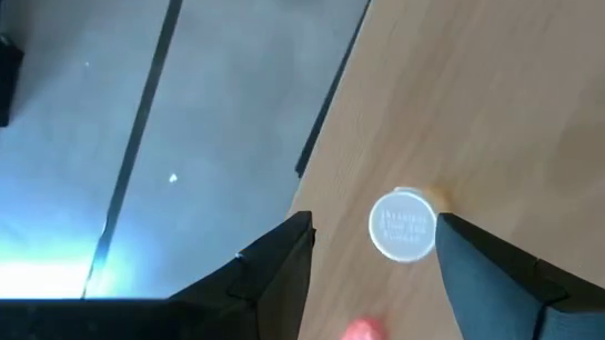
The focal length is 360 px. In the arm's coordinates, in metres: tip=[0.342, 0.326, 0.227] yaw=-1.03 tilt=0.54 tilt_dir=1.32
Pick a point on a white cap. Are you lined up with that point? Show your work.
White cap: at (404, 228)
Going straight down, the gripper lands at: (401, 221)
Offset right in the picture ≈ 0.001 m
Offset up in the picture ≈ -0.002 m
Picture right, in the arm's axes = (cos(yaw), sin(yaw)) = (cos(-1.03), sin(-1.03)) = (0.515, -0.857)
Picture up, in the arm's axes = (-sin(yaw), cos(yaw)) = (0.857, 0.515)
Move = offset right · picture right + offset up · picture up = 0.001 · (0.515, -0.857) + (-0.002) · (0.857, 0.515) = (-0.001, -0.002) m
New position = tip + move = (0.342, 0.326) + (-0.001, -0.002) = (0.341, 0.324) m
Distance to move = √((-0.001)² + (-0.002)²) = 0.002 m
Lined up (within 0.02 m)? 0.002 < 0.02, so yes
